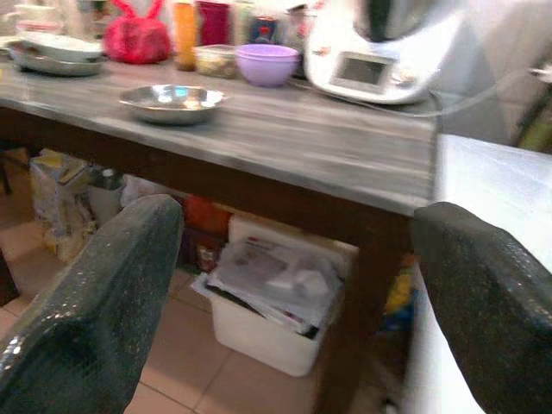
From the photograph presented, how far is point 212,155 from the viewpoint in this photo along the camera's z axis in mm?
446

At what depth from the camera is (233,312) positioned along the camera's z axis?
3.063 ft

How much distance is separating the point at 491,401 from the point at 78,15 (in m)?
1.274

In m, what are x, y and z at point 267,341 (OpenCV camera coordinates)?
(-0.024, 0.363, 0.931)

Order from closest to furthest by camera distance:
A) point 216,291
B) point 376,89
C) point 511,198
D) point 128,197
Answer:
point 511,198
point 376,89
point 216,291
point 128,197

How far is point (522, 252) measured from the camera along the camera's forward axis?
0.227 ft

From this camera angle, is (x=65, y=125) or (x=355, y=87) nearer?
(x=65, y=125)

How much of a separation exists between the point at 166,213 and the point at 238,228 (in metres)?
1.007

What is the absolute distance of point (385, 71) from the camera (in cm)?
72.4

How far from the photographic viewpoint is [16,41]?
2.350 ft

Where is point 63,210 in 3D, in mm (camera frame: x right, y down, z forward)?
(-708, 19, 1159)

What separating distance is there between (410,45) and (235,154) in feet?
1.684

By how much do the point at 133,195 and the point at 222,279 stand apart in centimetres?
56.1

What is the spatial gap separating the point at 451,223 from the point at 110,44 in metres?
1.032

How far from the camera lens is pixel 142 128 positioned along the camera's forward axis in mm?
492

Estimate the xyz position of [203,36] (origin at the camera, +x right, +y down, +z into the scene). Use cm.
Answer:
(-22.0, -50.7, 105.5)

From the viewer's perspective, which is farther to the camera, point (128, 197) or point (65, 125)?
point (128, 197)

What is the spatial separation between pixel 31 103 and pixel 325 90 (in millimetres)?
543

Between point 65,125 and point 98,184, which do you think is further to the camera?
point 98,184

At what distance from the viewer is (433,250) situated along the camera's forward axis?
8.8 cm

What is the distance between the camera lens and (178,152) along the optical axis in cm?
46.5

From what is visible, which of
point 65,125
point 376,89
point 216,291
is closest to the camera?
point 65,125

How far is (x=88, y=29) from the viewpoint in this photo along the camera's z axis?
41.07 inches
